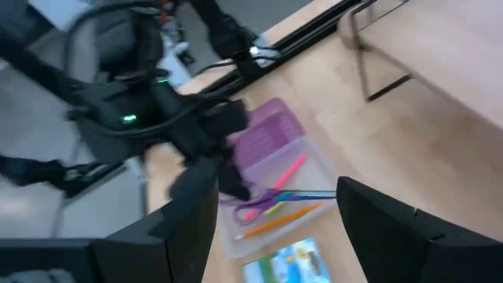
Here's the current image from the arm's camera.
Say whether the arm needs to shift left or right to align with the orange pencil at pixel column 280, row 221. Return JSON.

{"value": "right"}

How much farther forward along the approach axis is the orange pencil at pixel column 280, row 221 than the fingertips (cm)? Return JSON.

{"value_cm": 25.1}

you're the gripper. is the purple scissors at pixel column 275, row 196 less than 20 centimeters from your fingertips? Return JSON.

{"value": false}

